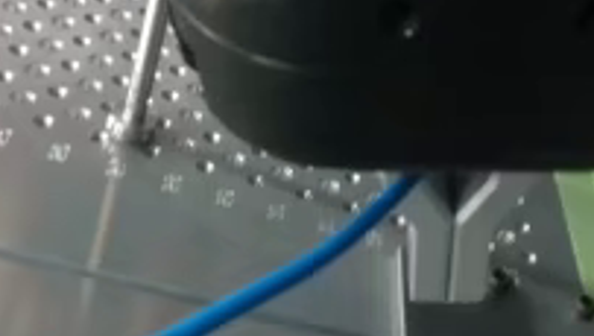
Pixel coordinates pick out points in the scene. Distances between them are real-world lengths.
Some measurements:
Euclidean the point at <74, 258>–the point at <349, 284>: 95 millimetres
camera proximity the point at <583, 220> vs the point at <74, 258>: the point at <74, 258>
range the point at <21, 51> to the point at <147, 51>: 72 millimetres
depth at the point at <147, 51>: 328 millimetres
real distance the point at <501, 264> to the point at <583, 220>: 70 millimetres
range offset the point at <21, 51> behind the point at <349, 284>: 53 millimetres
